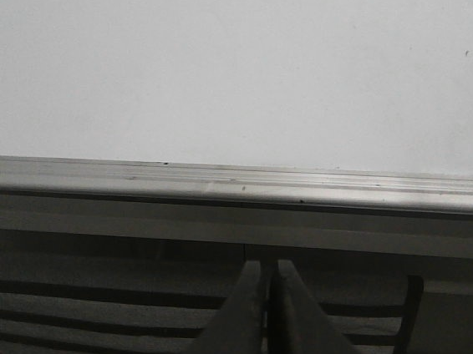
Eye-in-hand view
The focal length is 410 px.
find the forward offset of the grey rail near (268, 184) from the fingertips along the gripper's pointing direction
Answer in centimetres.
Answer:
12.4 cm
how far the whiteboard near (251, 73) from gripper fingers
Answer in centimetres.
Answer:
15.7 cm
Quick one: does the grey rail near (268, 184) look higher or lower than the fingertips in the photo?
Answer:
higher
